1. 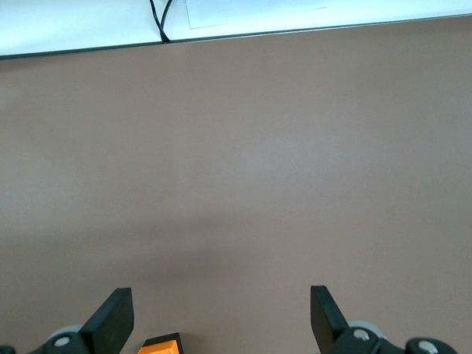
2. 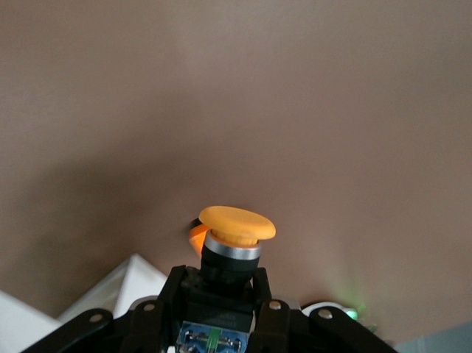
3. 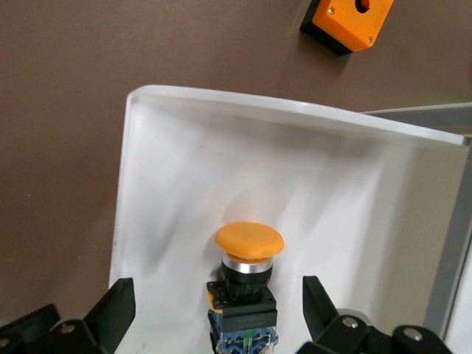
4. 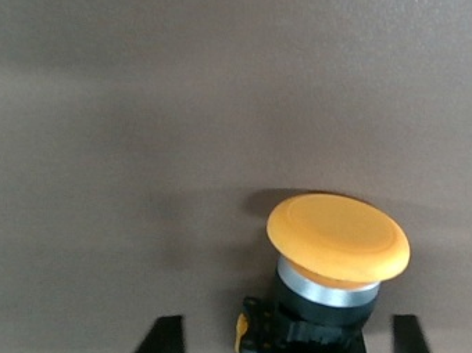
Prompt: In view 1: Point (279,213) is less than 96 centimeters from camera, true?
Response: yes

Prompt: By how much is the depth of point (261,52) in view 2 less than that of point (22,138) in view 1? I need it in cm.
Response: 16.2

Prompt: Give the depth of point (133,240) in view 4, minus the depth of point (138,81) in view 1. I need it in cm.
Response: -46.8

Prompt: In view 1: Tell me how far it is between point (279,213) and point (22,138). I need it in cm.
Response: 55.4

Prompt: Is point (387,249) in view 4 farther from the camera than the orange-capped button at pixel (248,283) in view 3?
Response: no

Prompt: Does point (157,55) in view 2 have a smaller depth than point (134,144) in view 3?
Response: no

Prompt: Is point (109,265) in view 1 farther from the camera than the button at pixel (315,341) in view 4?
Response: yes

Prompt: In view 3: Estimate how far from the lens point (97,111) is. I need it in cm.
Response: 33.4

